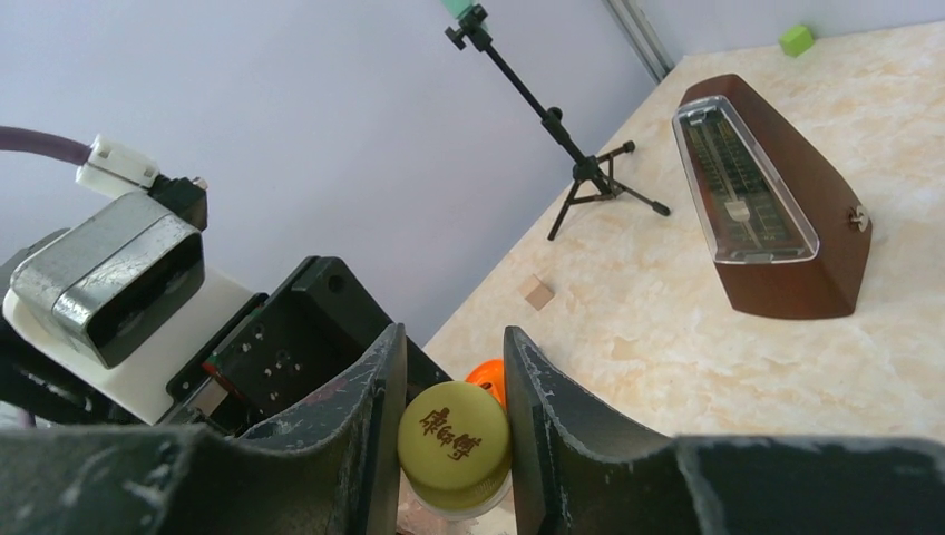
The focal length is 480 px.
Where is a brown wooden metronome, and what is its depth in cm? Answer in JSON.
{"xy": [782, 212], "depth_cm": 34.0}
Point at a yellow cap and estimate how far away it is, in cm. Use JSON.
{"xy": [454, 437], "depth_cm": 11.8}
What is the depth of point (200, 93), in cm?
62.9
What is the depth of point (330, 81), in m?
0.68
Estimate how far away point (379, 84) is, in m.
0.70
